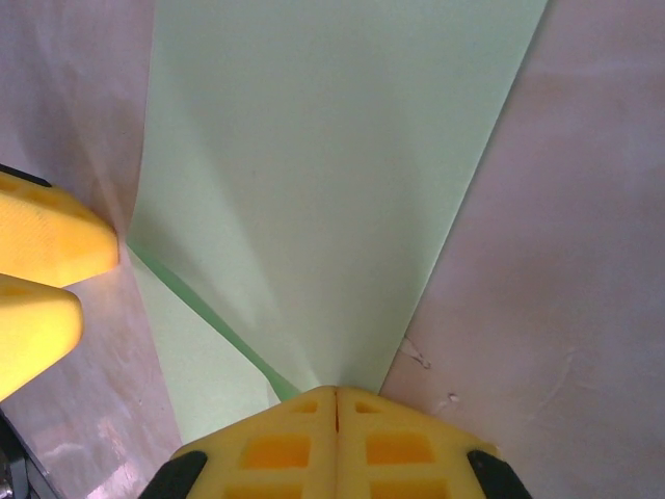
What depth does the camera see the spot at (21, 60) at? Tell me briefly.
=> It's 16.9 cm away.
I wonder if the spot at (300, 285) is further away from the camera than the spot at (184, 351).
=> No
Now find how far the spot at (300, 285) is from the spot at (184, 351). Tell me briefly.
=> Straight line: 6.0 cm.
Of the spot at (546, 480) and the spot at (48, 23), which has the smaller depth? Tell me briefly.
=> Pretty sure it's the spot at (546, 480).
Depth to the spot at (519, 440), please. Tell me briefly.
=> Close to 7.1 cm.
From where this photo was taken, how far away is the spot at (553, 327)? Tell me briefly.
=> Around 6.4 cm.
